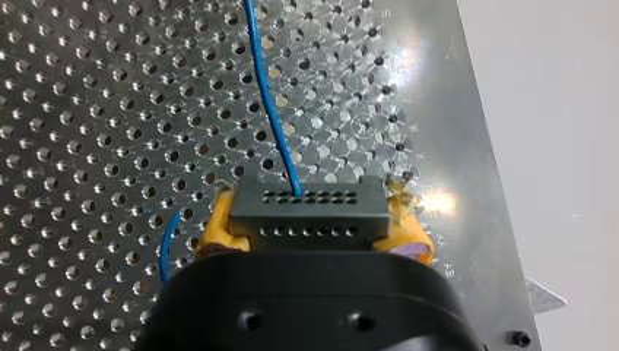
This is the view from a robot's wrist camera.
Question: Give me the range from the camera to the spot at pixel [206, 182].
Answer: 29.3 centimetres.

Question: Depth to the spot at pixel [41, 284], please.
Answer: 28.7 centimetres.

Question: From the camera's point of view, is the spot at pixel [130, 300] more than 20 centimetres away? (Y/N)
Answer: Y.

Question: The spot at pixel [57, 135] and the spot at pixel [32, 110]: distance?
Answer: 2.2 centimetres.

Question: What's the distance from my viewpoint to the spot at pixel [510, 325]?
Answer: 29.6 centimetres.

